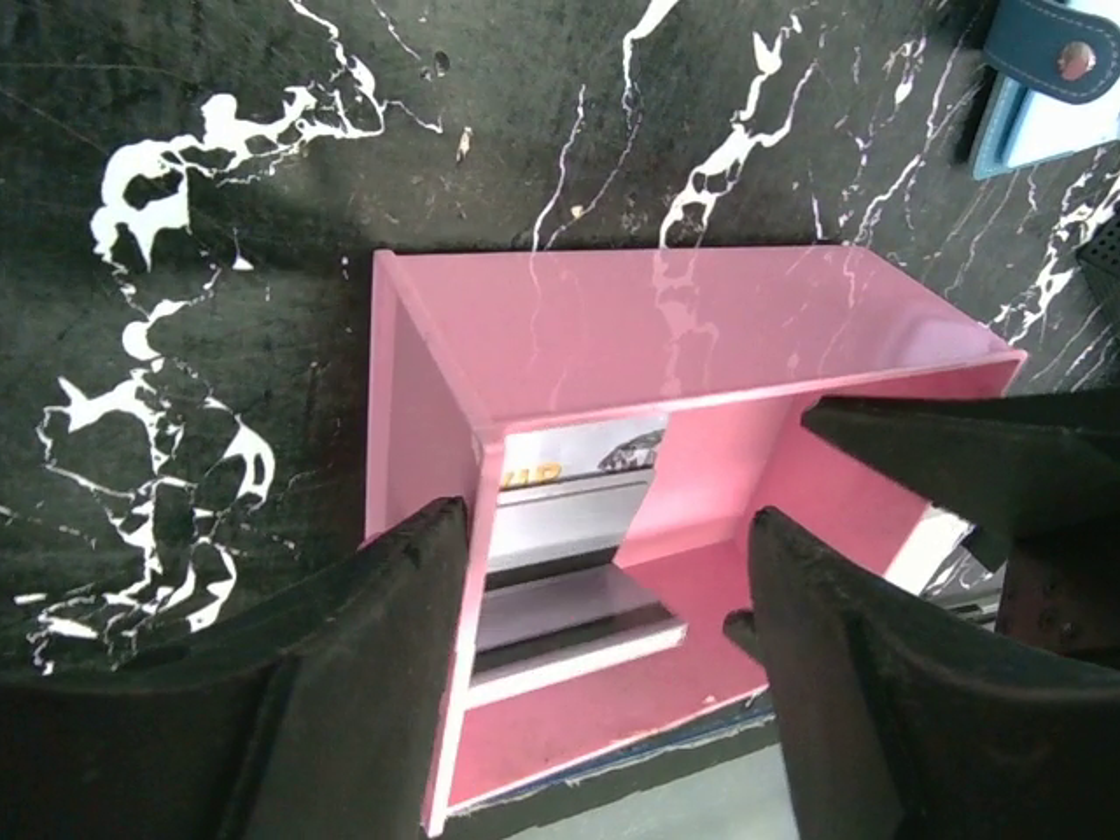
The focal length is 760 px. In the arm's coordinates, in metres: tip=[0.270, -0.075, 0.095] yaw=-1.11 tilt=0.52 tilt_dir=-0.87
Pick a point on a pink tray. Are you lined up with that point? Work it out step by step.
Pink tray: pixel (529, 342)
Going straight down, the gripper lands at: (457, 309)
Offset right in the picture ~ 0.004 m
Offset up in the picture ~ 0.016 m, after correcting for the viewing angle (in raw pixels, the point is below the landing spot)
Picture right, in the arm's axes = (cos(yaw), sin(yaw)) = (cos(-1.11), sin(-1.11)) = (0.445, -0.896)
Picture up, in the arm's axes = (-sin(yaw), cos(yaw)) = (0.896, 0.445)
Move = offset right * picture right + offset up * picture up = 0.004 * (0.445, -0.896) + 0.016 * (0.896, 0.445) = (0.016, 0.004) m
Target = tip + move = (0.270, -0.075) + (0.016, 0.004) = (0.286, -0.071) m
Distance to move = sqrt(0.016**2 + 0.004**2) = 0.016 m
Lined up (within 0.02 m)? 0.016 < 0.02, so yes
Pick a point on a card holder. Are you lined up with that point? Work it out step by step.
Card holder: pixel (1117, 69)
Going straight down, the gripper lands at: (457, 309)
Offset right in the picture ~ 0.167 m
Offset up in the picture ~ 0.050 m
Picture right, in the arm's axes = (cos(yaw), sin(yaw)) = (cos(-1.11), sin(-1.11)) = (0.445, -0.896)
Picture up, in the arm's axes = (-sin(yaw), cos(yaw)) = (0.896, 0.445)
Move = offset right * picture right + offset up * picture up = 0.167 * (0.445, -0.896) + 0.050 * (0.896, 0.445) = (0.119, -0.127) m
Target = tip + move = (0.270, -0.075) + (0.119, -0.127) = (0.389, -0.202) m
Distance to move = sqrt(0.119**2 + (-0.127)**2) = 0.174 m
Lined up (within 0.02 m)? 0.174 >= 0.02, so no
